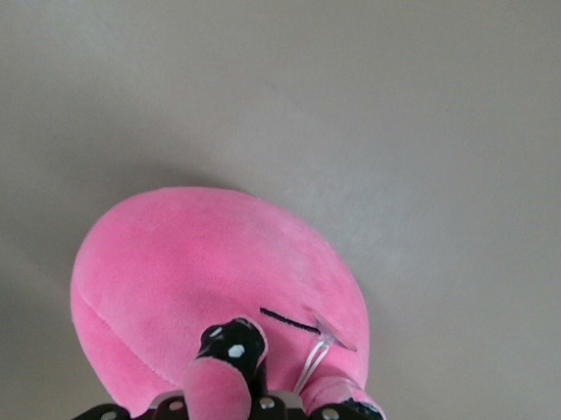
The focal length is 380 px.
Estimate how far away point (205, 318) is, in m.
0.185
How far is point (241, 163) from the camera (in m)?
0.303
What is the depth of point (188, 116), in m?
0.299
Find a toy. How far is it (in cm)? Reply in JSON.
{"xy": [184, 269], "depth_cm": 20.1}
